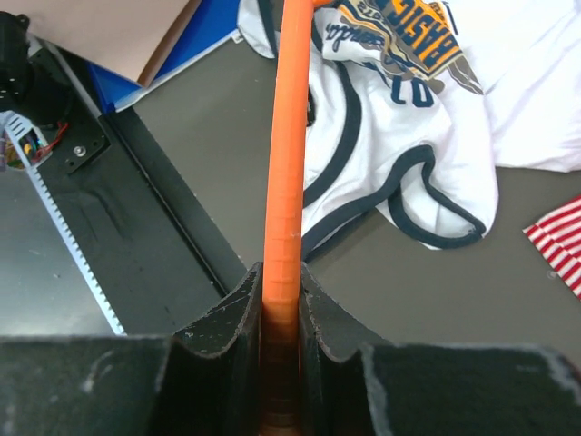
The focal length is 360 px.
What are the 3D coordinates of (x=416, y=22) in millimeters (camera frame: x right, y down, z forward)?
(123, -194, 344)

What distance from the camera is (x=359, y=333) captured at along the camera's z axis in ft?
0.254

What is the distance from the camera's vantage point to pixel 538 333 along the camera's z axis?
320mm

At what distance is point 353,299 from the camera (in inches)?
14.19

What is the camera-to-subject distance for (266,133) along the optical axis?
414 millimetres

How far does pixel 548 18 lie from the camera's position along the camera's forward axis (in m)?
0.306

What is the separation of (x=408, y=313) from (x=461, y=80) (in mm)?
225

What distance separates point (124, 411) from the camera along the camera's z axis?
0.030 m

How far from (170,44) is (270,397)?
47.6 cm

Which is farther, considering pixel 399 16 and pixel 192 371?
pixel 399 16

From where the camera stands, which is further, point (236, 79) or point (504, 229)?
point (236, 79)

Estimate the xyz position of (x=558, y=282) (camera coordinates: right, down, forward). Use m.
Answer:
(0.247, 0.056, 0.324)

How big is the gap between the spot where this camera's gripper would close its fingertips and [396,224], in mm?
240

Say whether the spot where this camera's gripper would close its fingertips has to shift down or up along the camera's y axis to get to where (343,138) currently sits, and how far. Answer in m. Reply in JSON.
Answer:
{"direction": "up", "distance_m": 0.100}

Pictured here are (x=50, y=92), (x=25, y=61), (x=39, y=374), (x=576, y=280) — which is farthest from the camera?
(x=50, y=92)

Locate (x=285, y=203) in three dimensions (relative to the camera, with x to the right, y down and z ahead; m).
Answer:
(-0.001, -0.005, 0.100)

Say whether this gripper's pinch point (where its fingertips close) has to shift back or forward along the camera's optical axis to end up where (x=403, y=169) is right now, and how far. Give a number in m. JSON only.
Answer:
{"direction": "forward", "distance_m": 0.174}

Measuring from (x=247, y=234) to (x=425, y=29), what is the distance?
27.5cm

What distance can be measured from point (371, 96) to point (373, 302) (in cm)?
20.4

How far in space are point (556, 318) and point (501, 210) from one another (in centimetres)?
10.8

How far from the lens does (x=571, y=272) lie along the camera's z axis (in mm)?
313

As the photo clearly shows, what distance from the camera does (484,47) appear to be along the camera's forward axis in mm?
337

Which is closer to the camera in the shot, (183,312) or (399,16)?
(399,16)

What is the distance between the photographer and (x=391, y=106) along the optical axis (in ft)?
1.090

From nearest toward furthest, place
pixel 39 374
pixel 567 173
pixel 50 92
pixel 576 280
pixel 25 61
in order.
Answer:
pixel 39 374, pixel 576 280, pixel 567 173, pixel 25 61, pixel 50 92

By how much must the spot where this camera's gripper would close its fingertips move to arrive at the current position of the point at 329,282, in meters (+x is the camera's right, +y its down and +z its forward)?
(0.044, 0.044, 0.220)

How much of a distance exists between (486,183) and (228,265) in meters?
0.277
